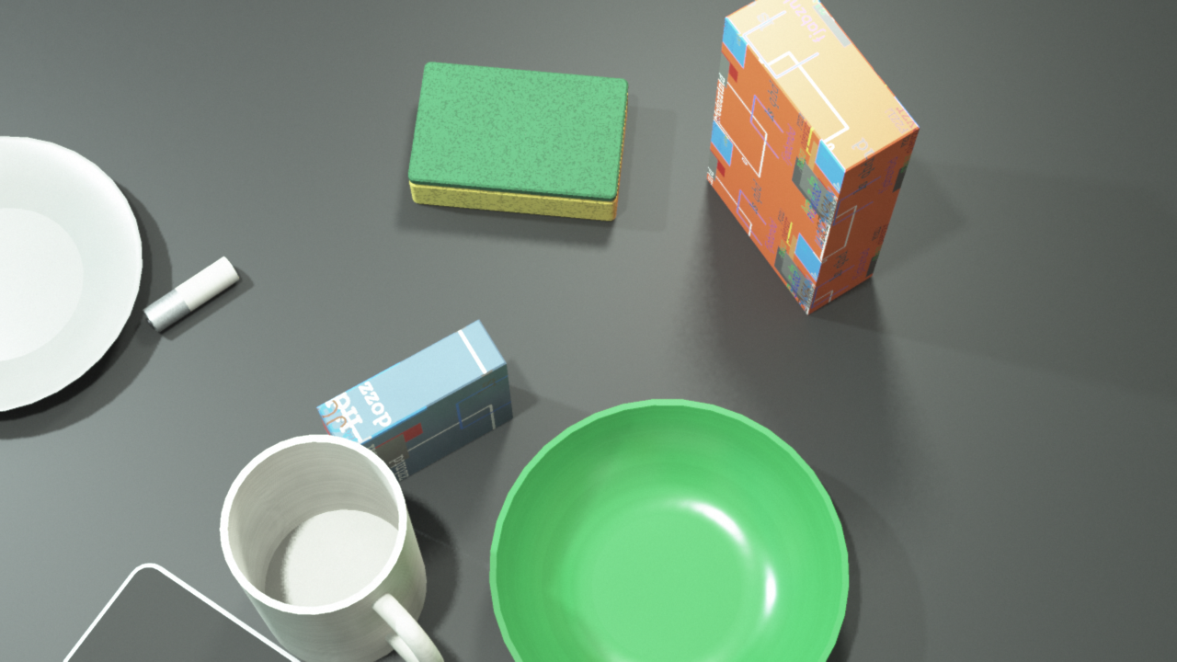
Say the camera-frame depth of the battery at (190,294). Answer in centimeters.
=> 101
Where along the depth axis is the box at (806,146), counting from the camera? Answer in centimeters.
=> 89
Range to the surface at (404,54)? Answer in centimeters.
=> 108
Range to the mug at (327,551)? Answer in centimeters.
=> 97
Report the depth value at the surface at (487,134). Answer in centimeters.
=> 102
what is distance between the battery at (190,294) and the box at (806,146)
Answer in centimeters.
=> 33
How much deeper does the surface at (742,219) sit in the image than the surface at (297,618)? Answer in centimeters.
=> 17
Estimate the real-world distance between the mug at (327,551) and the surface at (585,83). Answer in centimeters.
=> 28
